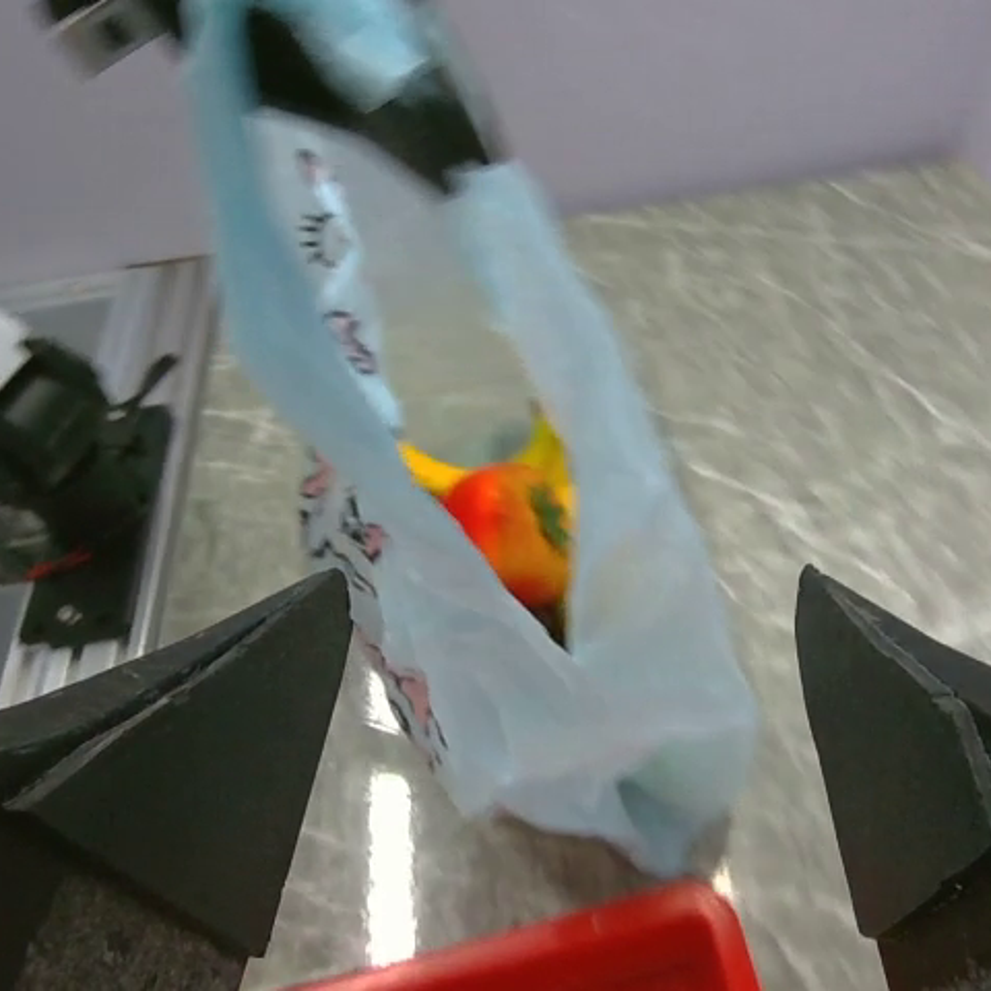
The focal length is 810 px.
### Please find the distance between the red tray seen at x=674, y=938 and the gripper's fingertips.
Roughly 0.272 metres.

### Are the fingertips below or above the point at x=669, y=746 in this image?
Above.

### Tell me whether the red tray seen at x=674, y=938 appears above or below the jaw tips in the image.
Below.

